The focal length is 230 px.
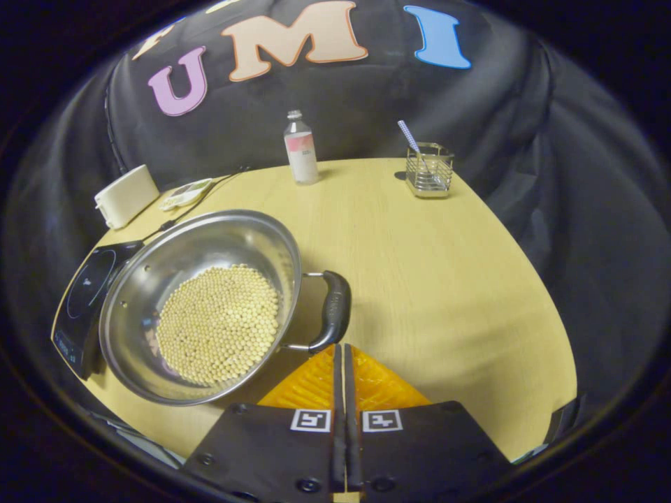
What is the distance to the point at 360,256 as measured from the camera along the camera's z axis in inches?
11.68

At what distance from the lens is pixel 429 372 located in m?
0.17

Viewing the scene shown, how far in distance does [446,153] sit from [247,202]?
0.43m

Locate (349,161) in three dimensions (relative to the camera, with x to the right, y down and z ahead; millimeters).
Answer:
(39, -293, 595)

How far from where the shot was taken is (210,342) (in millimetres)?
202

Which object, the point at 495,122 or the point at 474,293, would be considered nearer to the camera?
the point at 474,293

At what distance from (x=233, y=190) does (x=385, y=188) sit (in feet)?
1.26

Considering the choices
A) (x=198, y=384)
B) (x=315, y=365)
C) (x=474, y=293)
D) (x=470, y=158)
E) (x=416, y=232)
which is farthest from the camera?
(x=470, y=158)

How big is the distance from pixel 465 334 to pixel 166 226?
598 mm

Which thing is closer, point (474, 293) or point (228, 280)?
point (474, 293)

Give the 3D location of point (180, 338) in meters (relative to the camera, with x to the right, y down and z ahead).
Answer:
(-0.188, 0.116, 0.205)

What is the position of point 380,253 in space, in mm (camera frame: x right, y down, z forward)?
(61, 3, 298)

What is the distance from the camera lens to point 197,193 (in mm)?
517

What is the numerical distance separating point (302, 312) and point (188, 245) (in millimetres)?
206

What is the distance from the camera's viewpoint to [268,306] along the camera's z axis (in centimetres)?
23.6

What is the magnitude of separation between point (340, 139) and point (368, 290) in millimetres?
512

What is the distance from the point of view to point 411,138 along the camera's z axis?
38.3 cm

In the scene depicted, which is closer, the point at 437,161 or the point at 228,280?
the point at 228,280

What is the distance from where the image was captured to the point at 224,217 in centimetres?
27.8

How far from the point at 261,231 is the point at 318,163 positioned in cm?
42.7

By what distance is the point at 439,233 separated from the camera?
31.4 centimetres

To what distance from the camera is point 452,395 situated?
0.468 feet

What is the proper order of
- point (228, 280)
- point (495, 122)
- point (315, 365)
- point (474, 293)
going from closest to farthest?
point (315, 365)
point (474, 293)
point (228, 280)
point (495, 122)
